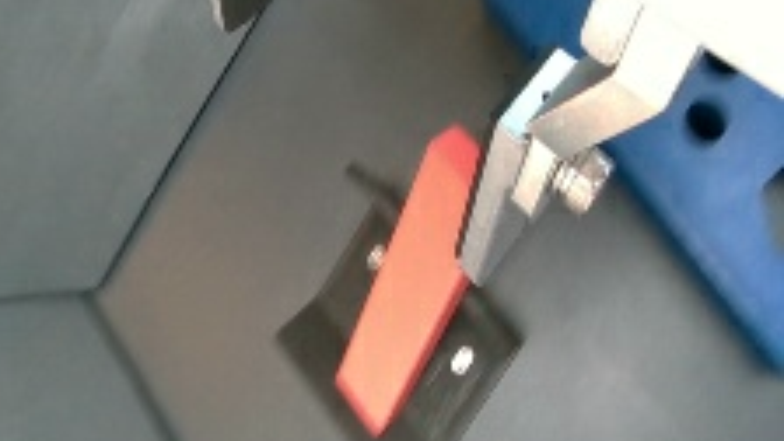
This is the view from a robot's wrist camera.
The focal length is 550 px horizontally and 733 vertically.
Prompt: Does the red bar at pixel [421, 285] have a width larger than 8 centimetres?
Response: No.

